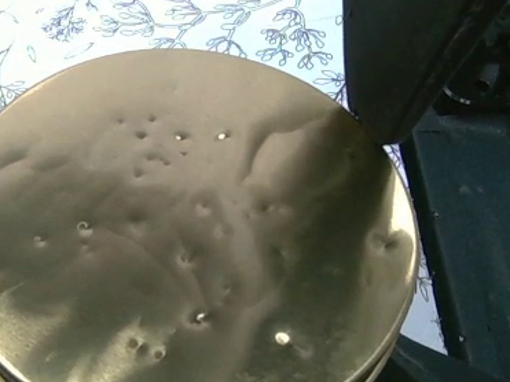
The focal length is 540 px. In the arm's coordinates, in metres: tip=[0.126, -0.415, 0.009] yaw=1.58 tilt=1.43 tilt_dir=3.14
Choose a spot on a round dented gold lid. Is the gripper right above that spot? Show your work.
Round dented gold lid: pixel (183, 235)
Where the gripper would land: (172, 306)
Error right in the picture ≈ 0.000 m
Error up in the picture ≈ -0.015 m, ignoring height (the point only appears above the landing spot because of the viewpoint)
Picture right, in the arm's axes = (cos(yaw), sin(yaw)) = (cos(1.58), sin(1.58)) = (-0.009, 1.000)
Picture up, in the arm's axes = (-sin(yaw), cos(yaw)) = (-1.000, -0.009)
Move = error right × picture right + error up × picture up = 0.000 × (-0.009, 1.000) + (-0.015) × (-1.000, -0.009) = (0.015, 0.000) m
New position = tip + move = (0.126, -0.415) + (0.015, 0.000) = (0.141, -0.415) m
Distance to move = √(0.015² + 0.000²) = 0.015 m
Lined up (within 0.02 m)? 0.015 < 0.02, so yes
